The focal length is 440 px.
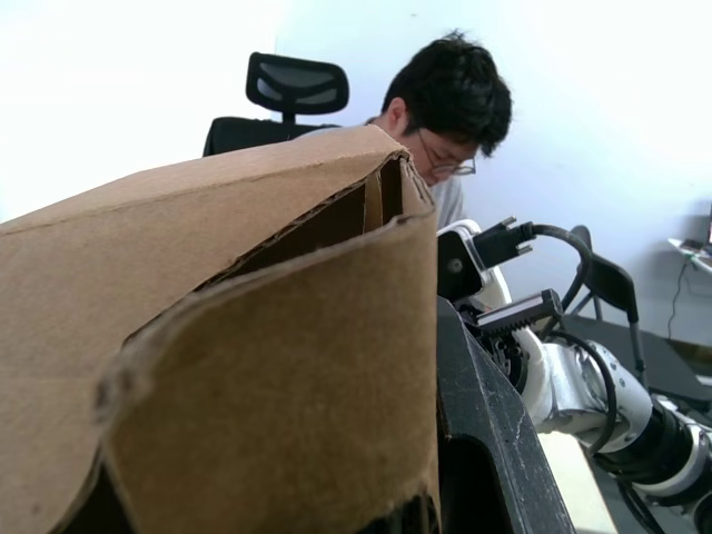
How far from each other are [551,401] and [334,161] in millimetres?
241

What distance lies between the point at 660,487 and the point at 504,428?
1.088 ft

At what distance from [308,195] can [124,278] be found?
0.03m

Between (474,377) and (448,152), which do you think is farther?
(448,152)

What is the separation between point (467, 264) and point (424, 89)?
24.30 inches

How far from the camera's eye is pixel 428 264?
0.204ft

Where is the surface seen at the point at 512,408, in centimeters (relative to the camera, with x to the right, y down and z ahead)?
(2.4, 2.2, 6.7)

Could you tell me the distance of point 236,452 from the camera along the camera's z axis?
0.05 m

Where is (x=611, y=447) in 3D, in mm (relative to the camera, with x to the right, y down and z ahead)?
(174, 124, 295)

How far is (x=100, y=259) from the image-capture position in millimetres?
64

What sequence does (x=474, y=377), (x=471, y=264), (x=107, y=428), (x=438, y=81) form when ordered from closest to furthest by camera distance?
1. (x=107, y=428)
2. (x=474, y=377)
3. (x=471, y=264)
4. (x=438, y=81)

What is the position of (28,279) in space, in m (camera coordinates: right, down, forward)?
(-0.050, 0.002, 0.067)

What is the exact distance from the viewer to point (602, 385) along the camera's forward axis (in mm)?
280

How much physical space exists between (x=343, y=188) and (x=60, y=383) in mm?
45

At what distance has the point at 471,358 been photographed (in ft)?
0.23

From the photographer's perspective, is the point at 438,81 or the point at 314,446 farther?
the point at 438,81

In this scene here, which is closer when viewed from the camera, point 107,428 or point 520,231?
point 107,428

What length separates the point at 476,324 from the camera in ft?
0.74

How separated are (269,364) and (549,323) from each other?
0.643ft

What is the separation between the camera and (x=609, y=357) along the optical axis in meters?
0.29

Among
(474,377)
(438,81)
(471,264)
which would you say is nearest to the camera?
(474,377)

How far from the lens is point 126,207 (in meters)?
0.07

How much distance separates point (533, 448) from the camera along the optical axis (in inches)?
2.47
